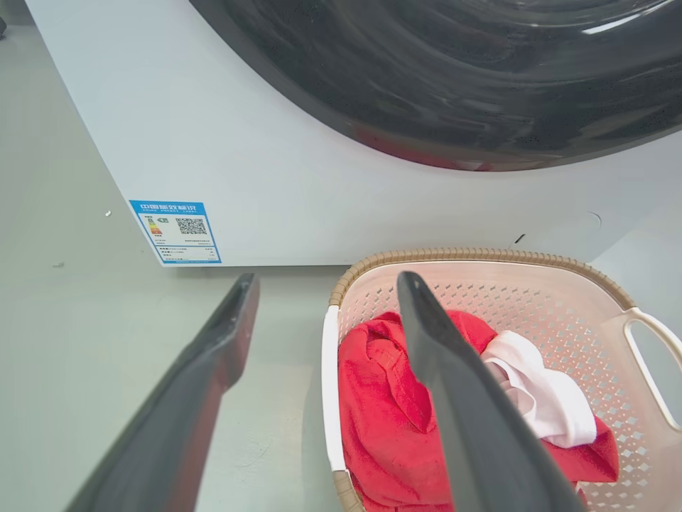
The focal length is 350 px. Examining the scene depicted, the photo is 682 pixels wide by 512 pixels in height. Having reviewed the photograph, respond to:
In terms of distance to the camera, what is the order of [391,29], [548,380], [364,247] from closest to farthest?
1. [391,29]
2. [548,380]
3. [364,247]

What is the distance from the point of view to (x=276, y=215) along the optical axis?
0.358 metres

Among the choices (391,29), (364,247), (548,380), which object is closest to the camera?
(391,29)

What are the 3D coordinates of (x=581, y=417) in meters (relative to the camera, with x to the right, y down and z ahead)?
(0.197, 0.132, 0.277)

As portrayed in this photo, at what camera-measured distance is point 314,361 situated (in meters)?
0.406

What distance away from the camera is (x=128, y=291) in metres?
0.427

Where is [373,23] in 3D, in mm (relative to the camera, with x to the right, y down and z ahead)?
(20, -142, 215)

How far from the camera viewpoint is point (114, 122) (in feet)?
0.864

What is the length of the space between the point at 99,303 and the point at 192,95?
1.003 feet

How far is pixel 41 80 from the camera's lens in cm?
65.8

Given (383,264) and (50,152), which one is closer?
(383,264)

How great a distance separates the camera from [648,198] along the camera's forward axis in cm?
37.4

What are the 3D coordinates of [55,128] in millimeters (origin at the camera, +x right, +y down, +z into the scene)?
(-505, -228, 585)

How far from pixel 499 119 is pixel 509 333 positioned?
0.216 meters

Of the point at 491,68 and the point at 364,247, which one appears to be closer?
the point at 491,68

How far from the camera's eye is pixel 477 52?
0.758ft

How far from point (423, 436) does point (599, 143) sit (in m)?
0.278

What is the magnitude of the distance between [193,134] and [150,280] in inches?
9.81

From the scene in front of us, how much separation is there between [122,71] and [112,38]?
2.2 centimetres

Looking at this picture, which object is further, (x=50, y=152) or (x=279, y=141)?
(x=50, y=152)

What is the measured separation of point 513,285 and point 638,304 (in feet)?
1.165

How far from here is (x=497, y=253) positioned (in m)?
0.335

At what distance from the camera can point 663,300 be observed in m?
0.571
